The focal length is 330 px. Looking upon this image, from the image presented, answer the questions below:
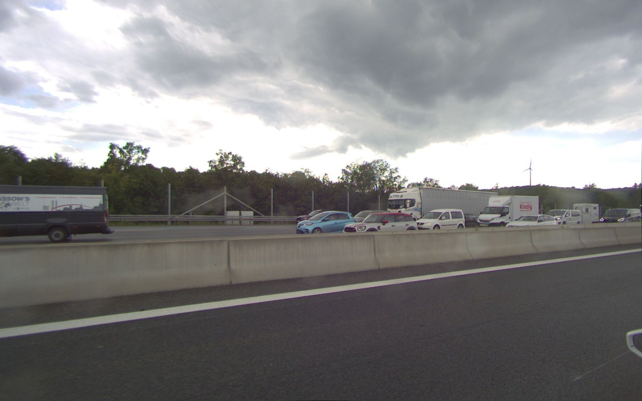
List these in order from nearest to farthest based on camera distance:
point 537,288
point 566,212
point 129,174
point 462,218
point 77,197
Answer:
point 537,288
point 77,197
point 462,218
point 566,212
point 129,174

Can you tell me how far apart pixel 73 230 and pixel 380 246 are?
15844 millimetres

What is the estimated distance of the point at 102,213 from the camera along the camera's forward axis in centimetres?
1661

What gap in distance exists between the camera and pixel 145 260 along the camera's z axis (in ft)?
18.1

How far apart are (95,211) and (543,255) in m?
19.2

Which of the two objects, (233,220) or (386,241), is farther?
(233,220)

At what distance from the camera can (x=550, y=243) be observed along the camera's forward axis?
39.5 ft

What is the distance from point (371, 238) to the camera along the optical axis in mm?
7988

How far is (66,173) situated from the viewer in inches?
2244

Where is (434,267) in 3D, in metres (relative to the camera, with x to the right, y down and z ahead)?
(2.55, 1.43, 7.58)

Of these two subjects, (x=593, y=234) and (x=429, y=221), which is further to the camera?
(x=429, y=221)

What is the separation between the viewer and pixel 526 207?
30373 millimetres

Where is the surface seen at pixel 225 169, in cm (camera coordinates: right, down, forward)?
(-1953, -630, 6553)

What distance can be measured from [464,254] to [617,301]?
4273mm

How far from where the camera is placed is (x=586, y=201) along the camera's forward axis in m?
38.0

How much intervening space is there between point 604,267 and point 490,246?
2.77 m

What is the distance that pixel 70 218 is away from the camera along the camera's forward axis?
16.0m

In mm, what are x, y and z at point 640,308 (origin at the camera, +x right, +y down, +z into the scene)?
(4647, 1493, 4830)

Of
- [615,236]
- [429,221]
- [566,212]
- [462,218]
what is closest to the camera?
[615,236]

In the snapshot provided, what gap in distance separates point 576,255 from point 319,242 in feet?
27.2

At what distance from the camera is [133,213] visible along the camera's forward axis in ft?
97.5

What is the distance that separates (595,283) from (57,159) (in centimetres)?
8752

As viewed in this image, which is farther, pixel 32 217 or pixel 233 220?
pixel 233 220
